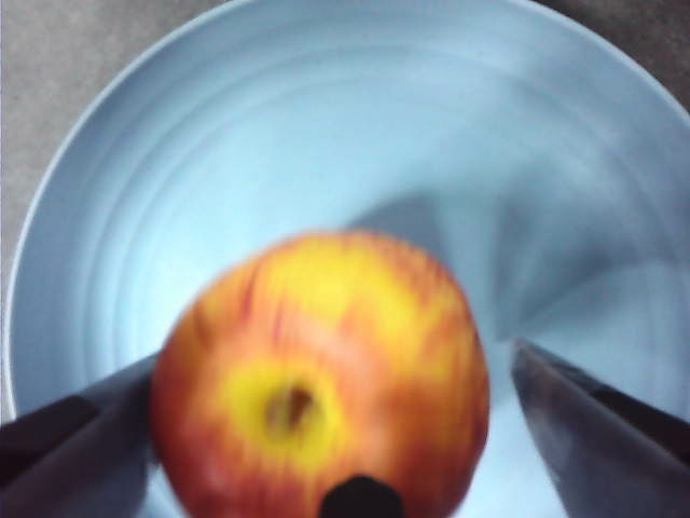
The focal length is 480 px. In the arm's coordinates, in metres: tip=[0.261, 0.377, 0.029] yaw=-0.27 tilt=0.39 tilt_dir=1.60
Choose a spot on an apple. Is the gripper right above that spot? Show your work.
Apple: pixel (322, 399)
Spot straight below the gripper: (353, 351)
Error right in the picture ≈ 0.002 m
Error up in the picture ≈ 0.001 m
Picture right, in the arm's axes = (cos(yaw), sin(yaw)) = (cos(-0.27), sin(-0.27)) = (0.964, -0.267)
Picture up, in the arm's axes = (-sin(yaw), cos(yaw)) = (0.267, 0.964)
Move = error right × picture right + error up × picture up = 0.002 × (0.964, -0.267) + 0.001 × (0.267, 0.964) = (0.002, 0.000) m
New position = tip + move = (0.261, 0.377) + (0.002, 0.000) = (0.263, 0.377) m
Length of the move = √(0.002² + 0.000²) = 0.002 m
Lined up (within 0.02 m)? 0.002 < 0.02, so yes
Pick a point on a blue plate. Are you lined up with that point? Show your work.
Blue plate: pixel (322, 118)
Spot straight below the gripper: (353, 351)
Error right in the picture ≈ -0.010 m
Error up in the picture ≈ 0.067 m
Picture right, in the arm's axes = (cos(yaw), sin(yaw)) = (cos(-0.27), sin(-0.27)) = (0.964, -0.267)
Picture up, in the arm's axes = (-sin(yaw), cos(yaw)) = (0.267, 0.964)
Move = error right × picture right + error up × picture up = -0.010 × (0.964, -0.267) + 0.067 × (0.267, 0.964) = (0.008, 0.067) m
New position = tip + move = (0.261, 0.377) + (0.008, 0.067) = (0.269, 0.444) m
Length of the move = √(0.008² + 0.067²) = 0.067 m
Lined up (within 0.02 m)? 0.067 ≥ 0.02, so no
